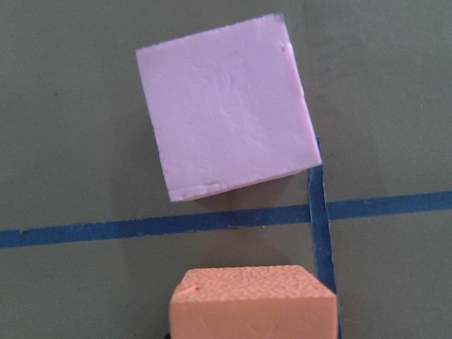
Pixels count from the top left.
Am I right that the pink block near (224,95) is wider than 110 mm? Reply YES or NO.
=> NO
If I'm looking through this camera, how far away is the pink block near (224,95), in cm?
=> 13.1
